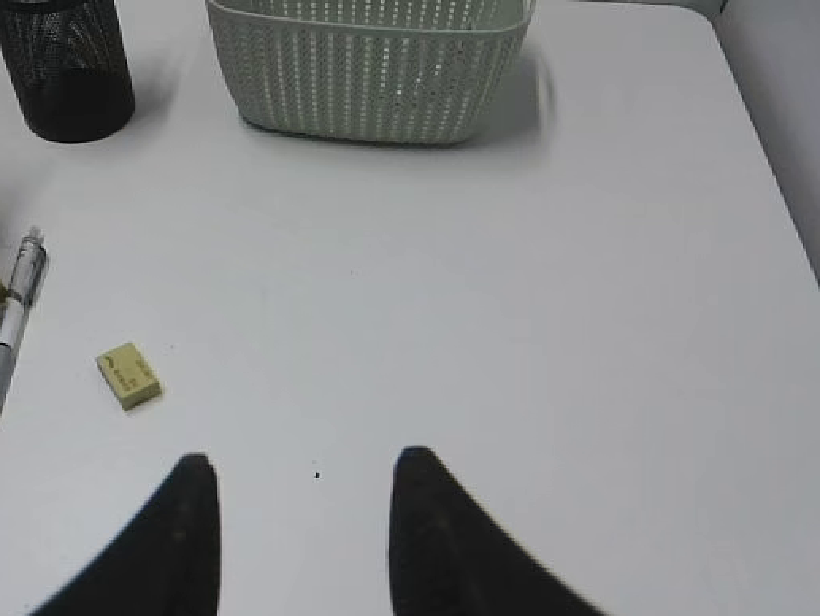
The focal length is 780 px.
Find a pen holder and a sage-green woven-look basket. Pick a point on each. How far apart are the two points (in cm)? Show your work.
Pen holder: pixel (64, 54), depth: about 47.6 cm
Sage-green woven-look basket: pixel (352, 70), depth: about 46.4 cm
Difference in the image plane: about 17.5 cm
Depth difference = 47.6 - 46.4 = 1.2 cm
Total distance = sqrt(difference in the image plane^2 + depth difference^2) = sqrt(17.5^2 + 1.2^2) = 17.5 cm
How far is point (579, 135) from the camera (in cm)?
52.5
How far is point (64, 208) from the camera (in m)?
0.477
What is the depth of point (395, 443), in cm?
37.9
